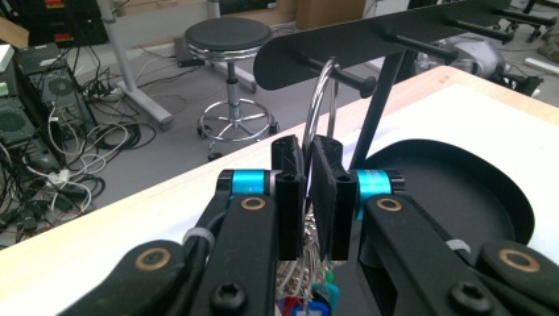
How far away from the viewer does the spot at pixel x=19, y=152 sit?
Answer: 41.8 inches
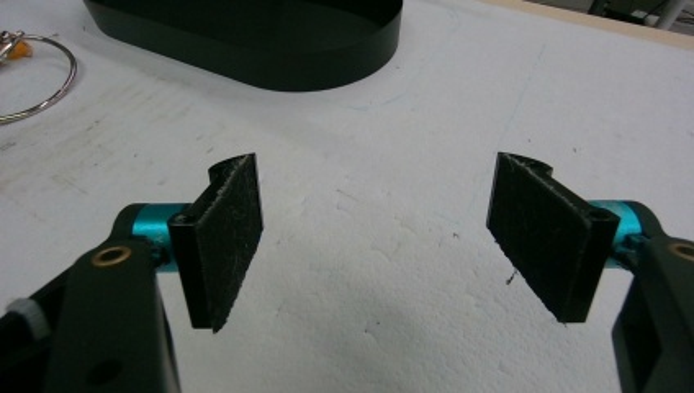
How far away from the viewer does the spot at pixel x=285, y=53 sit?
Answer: 8.9 inches
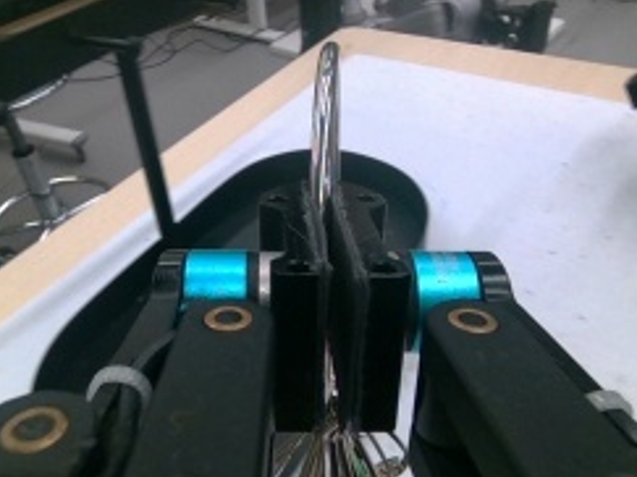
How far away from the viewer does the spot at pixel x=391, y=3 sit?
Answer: 80.6 inches
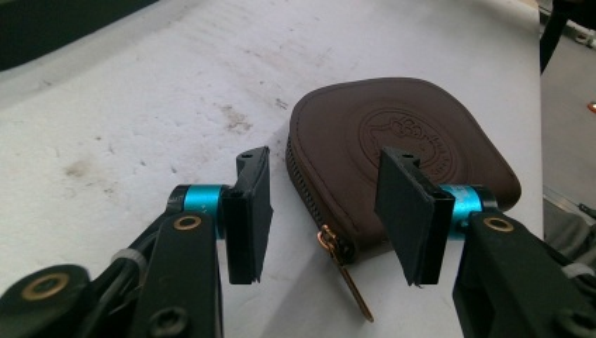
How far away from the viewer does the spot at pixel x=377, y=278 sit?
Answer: 5.2 inches
